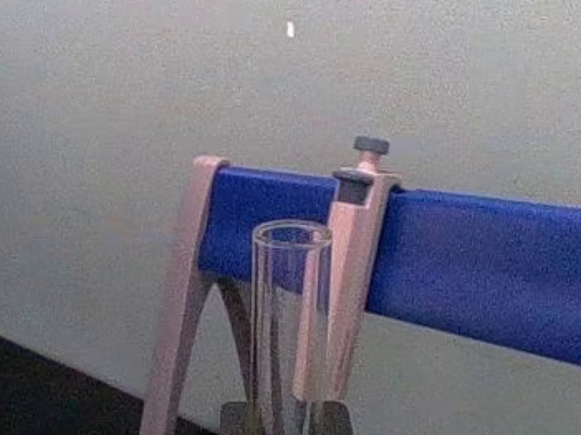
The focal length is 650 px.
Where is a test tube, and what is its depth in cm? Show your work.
Position in the image: (300, 371)
Opposite edges: (252, 385), (327, 387)
Span in the image = sqrt((327 - 252)^2 + (387 - 385)^2) = 75 px
Real span ≈ 1.6 cm
Distance from the camera = focal length * real span / span in the image = 650 * 1.6 / 75 = 13.9 cm
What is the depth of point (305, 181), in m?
0.38
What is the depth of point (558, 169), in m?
0.39
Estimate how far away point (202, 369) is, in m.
0.61
